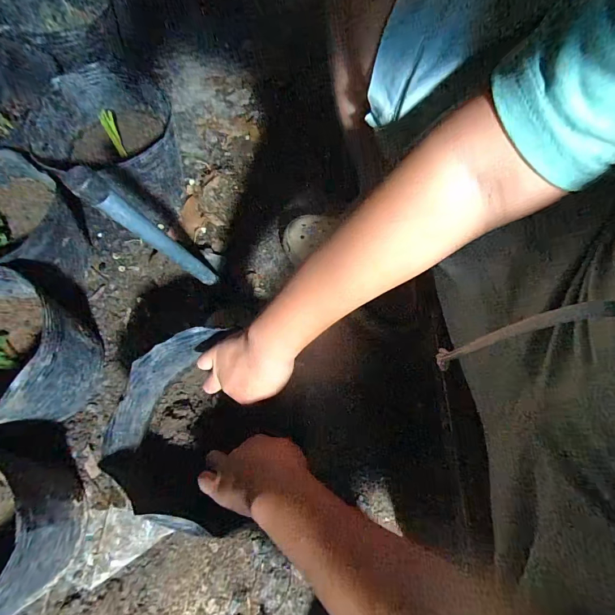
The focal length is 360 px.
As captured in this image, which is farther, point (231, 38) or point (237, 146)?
point (231, 38)

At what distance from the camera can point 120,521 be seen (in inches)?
17.19

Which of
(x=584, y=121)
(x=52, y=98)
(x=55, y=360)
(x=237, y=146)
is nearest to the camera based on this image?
(x=584, y=121)

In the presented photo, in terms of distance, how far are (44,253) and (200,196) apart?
24.8cm

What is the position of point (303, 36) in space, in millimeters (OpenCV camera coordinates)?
(-9, -592, 797)

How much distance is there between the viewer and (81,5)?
654mm

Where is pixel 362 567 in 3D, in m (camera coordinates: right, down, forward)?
(0.031, 0.150, 0.210)

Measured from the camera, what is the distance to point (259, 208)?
0.634 m

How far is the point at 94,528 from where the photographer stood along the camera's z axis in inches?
17.84

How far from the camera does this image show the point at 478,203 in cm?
21.3

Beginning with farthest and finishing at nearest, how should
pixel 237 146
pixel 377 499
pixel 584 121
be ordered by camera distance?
pixel 237 146, pixel 377 499, pixel 584 121

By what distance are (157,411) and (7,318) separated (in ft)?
0.825

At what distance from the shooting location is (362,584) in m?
0.202

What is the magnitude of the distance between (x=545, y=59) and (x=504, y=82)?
0.058 ft

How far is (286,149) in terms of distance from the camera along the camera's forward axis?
696 mm

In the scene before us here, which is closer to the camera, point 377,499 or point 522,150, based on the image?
point 522,150

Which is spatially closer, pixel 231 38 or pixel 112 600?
pixel 112 600

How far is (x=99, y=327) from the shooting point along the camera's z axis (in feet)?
1.824

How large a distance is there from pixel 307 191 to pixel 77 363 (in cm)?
45.0

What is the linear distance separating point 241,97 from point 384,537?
795 mm

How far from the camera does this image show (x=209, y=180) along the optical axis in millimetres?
632

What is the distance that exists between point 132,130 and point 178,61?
0.848ft

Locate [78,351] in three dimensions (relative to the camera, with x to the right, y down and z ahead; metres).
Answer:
(-0.286, 0.056, 0.456)
